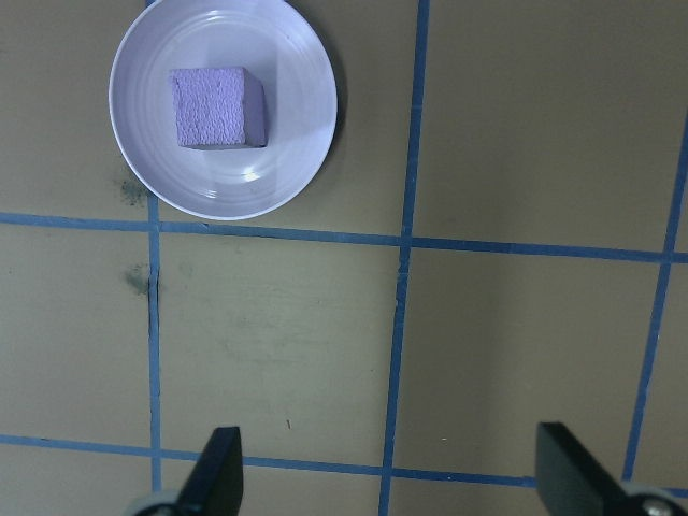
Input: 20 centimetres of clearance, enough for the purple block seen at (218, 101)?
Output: Yes.
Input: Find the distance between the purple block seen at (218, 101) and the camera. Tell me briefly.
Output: From the lens, the purple block seen at (218, 101) is about 388 millimetres away.
